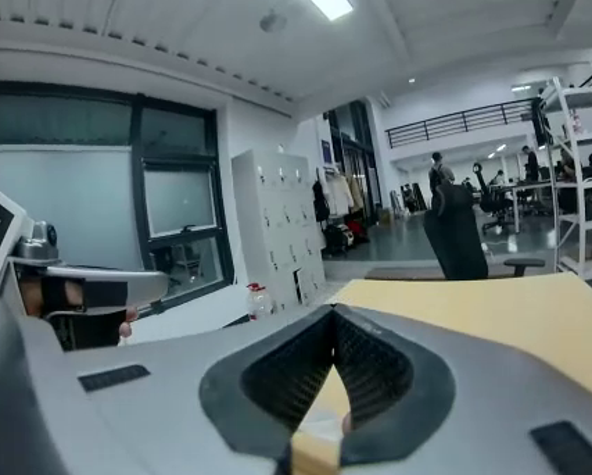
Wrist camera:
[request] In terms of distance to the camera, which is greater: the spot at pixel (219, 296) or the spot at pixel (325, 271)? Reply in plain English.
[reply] The spot at pixel (325, 271) is farther.
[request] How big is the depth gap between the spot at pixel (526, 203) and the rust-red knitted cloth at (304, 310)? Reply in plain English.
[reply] I can't find the rust-red knitted cloth in this picture.
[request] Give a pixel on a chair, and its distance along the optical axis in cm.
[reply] (455, 232), 90 cm
